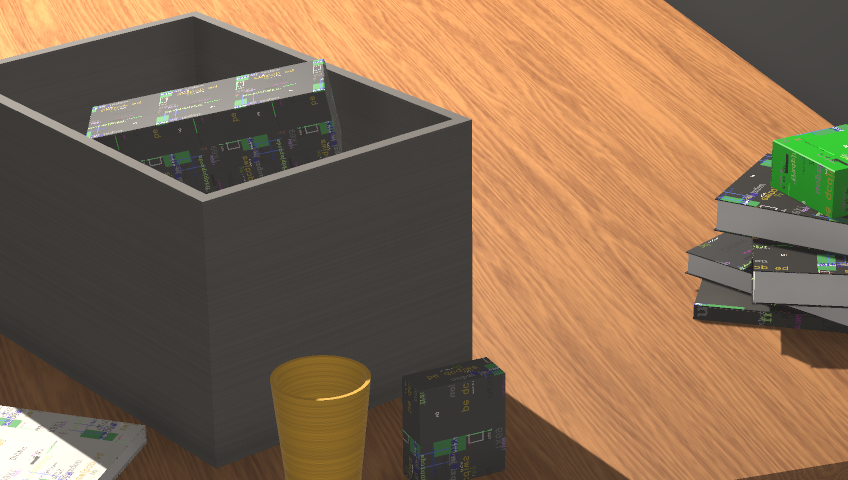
Tell me whether point (526, 72) is closer to the camera than point (54, 207).
(A) No
(B) Yes
A
Depth reading at point (689, 39)?
(A) 1.24 m
(B) 2.72 m
(C) 5.95 m
B
Please determine how far apart point (434, 324) and point (12, 457) are.
(A) 0.70 m
(B) 0.18 m
(C) 0.36 m
C
